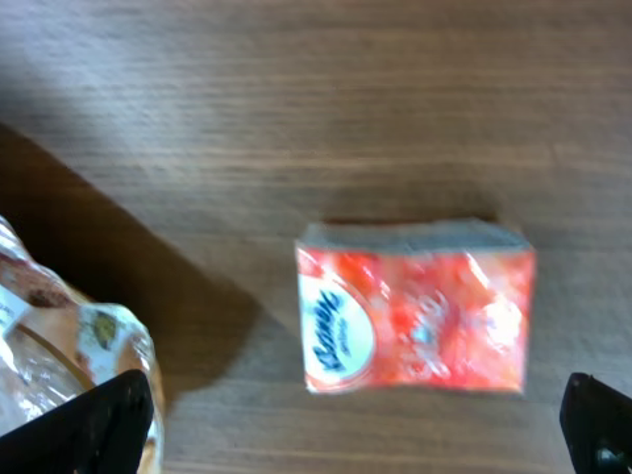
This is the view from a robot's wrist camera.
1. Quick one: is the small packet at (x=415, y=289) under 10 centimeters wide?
Yes
